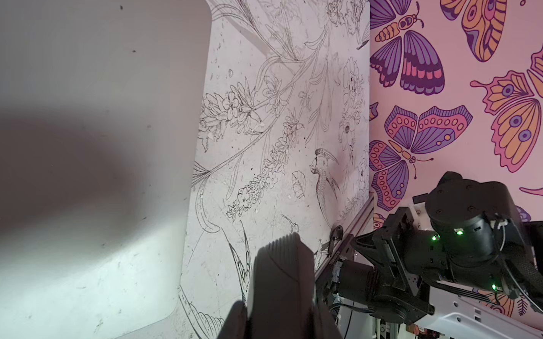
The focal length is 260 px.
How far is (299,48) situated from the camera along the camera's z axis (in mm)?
321

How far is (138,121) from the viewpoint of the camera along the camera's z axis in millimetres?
159

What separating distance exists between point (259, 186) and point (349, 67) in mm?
336

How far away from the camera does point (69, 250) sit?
0.135 m

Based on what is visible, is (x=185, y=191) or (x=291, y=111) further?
(x=291, y=111)

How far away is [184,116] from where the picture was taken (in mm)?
184

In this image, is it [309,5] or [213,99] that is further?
[309,5]

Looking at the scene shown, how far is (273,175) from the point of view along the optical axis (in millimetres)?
290

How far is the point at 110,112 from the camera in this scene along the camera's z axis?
14.6 cm

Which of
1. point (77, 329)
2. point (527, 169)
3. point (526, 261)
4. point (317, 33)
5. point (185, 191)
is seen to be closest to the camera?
point (77, 329)

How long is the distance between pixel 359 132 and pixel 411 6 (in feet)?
0.956

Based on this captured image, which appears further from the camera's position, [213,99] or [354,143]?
[354,143]

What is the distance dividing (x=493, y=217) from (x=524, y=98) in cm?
43.8

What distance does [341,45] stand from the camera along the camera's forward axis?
1.444 feet

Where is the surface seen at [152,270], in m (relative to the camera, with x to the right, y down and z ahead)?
(-0.079, 0.064, 0.174)

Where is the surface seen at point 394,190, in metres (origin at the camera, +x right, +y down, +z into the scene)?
(0.336, 0.053, 0.688)

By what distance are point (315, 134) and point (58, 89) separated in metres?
0.298

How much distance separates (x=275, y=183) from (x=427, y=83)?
1.654 feet

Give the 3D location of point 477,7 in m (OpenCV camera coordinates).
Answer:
(0.417, -0.305, 0.504)

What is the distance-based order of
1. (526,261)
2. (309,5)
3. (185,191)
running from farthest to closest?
1. (309,5)
2. (526,261)
3. (185,191)

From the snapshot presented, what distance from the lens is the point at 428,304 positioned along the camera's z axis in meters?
0.370

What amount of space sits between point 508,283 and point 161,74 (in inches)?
14.25

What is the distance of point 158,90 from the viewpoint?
0.168 metres
